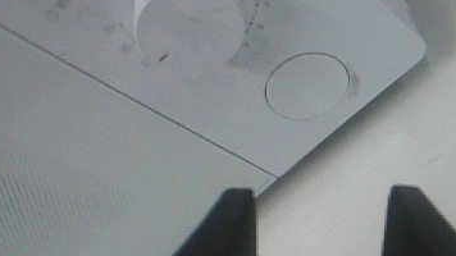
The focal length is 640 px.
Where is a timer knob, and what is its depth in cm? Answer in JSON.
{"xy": [188, 8], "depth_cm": 20.8}
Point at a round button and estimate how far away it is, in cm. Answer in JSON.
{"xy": [308, 86], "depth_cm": 26.1}
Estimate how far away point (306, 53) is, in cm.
25.1
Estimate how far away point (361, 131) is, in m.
0.296
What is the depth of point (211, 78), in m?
0.248
